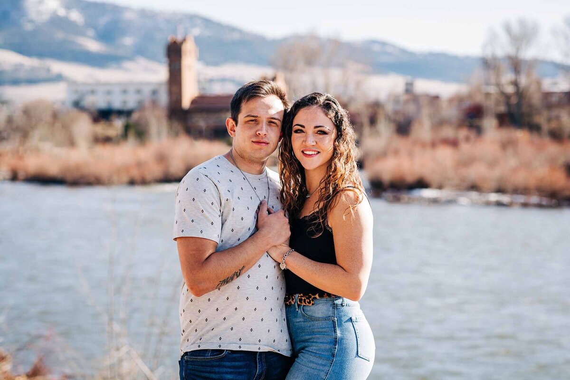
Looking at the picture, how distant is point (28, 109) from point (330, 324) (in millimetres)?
48258

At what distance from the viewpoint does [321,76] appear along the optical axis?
42281 mm

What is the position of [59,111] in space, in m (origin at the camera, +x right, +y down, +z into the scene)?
(-19.54, -6.80, 52.94)

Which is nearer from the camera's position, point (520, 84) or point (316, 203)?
point (316, 203)

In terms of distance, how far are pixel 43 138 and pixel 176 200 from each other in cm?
3813

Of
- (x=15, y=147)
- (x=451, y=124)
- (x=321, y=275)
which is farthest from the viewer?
(x=451, y=124)

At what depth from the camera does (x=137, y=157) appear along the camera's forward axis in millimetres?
31828

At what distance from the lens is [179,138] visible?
3631 centimetres

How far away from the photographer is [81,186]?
2891 cm

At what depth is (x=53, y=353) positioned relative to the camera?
7.63 m

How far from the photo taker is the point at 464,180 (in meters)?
26.0

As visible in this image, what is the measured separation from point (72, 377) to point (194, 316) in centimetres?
489

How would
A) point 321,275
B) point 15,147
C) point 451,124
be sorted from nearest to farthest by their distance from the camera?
point 321,275 < point 15,147 < point 451,124

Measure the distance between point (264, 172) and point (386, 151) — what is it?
27.7m

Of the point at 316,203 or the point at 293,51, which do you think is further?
the point at 293,51

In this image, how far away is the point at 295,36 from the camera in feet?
148

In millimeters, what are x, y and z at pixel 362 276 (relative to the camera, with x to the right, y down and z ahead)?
(292, 324, 2301)

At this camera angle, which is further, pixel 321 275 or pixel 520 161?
pixel 520 161

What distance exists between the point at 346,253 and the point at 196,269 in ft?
1.84

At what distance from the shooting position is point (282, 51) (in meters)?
42.1

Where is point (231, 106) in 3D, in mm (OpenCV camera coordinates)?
(-218, -342, 2496)

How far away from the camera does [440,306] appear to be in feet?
37.6

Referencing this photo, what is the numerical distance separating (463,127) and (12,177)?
90.1ft
